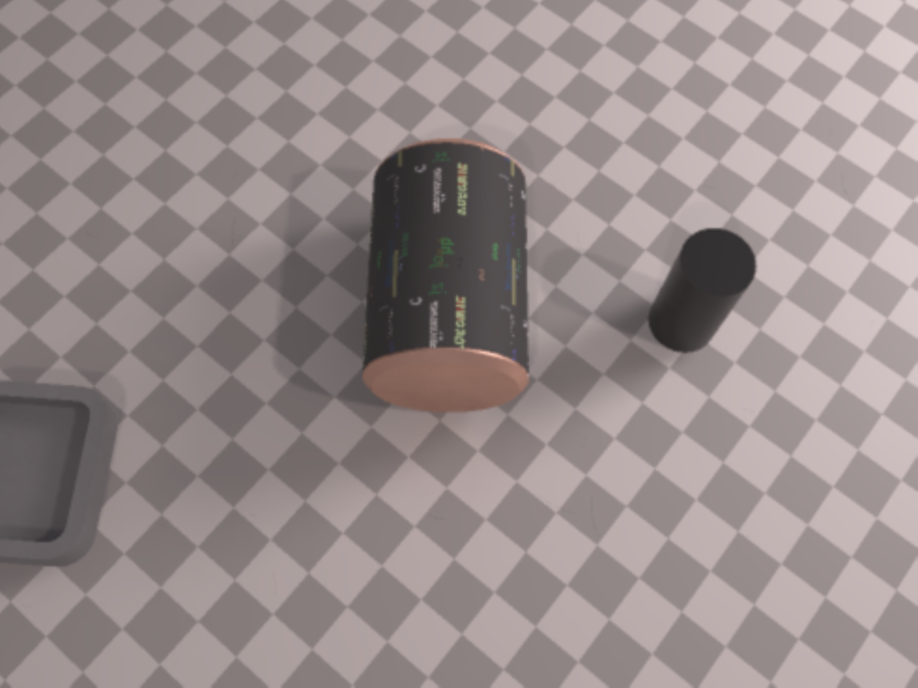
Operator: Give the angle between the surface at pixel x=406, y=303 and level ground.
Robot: 29 deg.
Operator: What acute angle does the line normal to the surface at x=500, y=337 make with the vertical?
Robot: 37 deg.
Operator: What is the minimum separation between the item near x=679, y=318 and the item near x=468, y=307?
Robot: 2.5 in.
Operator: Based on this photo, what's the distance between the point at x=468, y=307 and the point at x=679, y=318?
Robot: 4.3 in.
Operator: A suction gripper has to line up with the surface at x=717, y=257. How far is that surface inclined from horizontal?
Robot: 0 deg.
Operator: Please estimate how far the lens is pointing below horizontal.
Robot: 68 deg.
